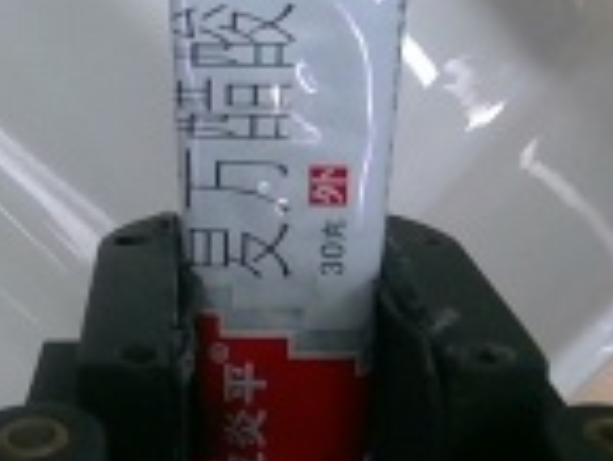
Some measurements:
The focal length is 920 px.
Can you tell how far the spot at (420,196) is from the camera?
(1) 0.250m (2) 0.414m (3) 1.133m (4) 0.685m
1
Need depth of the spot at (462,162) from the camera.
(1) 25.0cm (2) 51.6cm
1
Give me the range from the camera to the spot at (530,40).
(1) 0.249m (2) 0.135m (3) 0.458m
1
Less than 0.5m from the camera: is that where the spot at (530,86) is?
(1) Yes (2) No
1
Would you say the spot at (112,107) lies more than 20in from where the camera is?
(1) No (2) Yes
1
